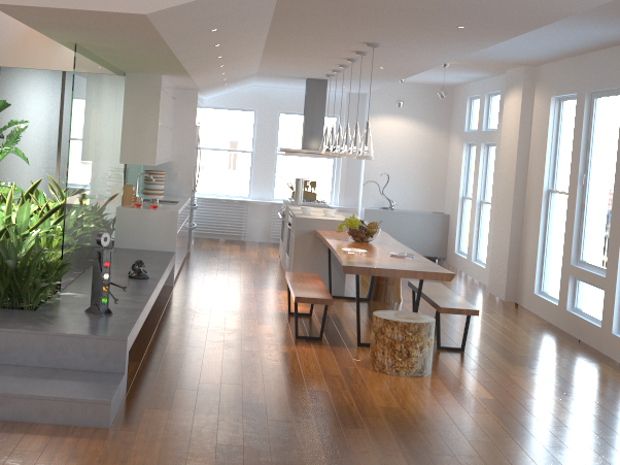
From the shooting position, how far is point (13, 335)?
5.48 meters

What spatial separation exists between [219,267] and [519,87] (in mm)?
4235

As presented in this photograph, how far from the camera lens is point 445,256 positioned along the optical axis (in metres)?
14.3

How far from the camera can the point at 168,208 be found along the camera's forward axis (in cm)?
1008

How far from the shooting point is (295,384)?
629 cm

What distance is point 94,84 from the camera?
766 cm

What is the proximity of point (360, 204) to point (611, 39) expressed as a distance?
6.92 meters

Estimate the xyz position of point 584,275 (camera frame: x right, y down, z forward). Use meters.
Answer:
(2.55, 0.39, 8.84)

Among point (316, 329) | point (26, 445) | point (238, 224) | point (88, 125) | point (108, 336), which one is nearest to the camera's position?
point (26, 445)

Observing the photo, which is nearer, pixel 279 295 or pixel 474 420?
pixel 474 420

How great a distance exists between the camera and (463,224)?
13684 millimetres

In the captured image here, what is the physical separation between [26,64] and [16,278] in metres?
4.81

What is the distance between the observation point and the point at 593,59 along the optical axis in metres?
8.89

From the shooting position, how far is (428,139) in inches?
572

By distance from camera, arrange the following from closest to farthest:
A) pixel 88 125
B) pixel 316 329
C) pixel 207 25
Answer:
pixel 207 25
pixel 88 125
pixel 316 329

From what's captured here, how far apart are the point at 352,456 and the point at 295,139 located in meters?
10.5

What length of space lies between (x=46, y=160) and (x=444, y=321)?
477cm

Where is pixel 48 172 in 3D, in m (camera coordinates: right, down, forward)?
(-3.01, -0.68, 10.29)

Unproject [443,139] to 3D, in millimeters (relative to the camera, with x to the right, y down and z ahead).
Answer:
(2082, -1462, 14537)

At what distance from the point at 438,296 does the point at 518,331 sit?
49.1 inches

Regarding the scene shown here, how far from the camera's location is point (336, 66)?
10.2 meters

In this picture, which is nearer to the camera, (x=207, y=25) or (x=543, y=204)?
(x=207, y=25)

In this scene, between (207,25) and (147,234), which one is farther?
(147,234)
